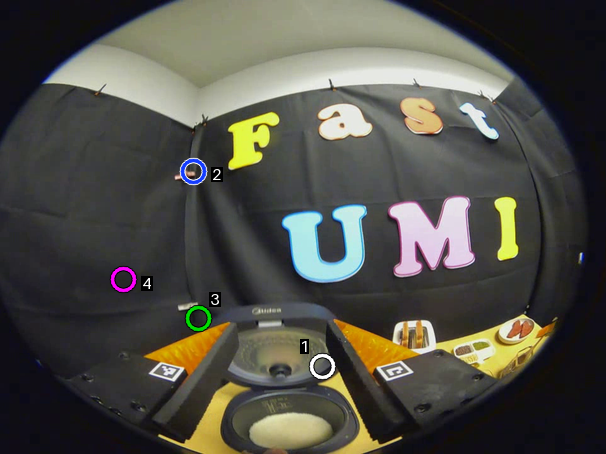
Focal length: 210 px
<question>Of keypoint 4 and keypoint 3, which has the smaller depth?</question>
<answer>keypoint 4</answer>
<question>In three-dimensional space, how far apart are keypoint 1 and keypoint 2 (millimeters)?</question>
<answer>1140</answer>
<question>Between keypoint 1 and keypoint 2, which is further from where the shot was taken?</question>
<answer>keypoint 2</answer>
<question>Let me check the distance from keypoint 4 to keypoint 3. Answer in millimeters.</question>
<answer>426</answer>
